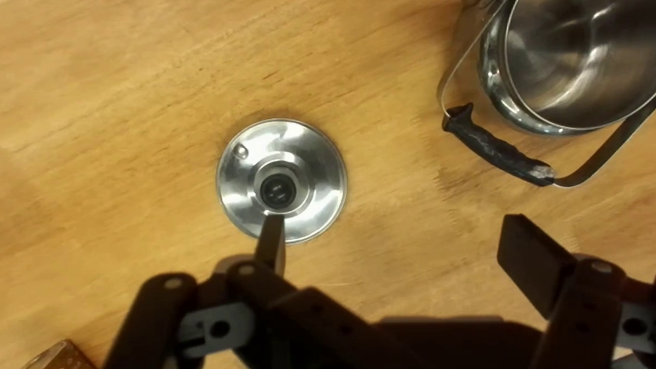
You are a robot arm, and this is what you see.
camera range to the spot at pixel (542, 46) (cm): 28
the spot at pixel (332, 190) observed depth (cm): 30
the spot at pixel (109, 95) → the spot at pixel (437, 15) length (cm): 23
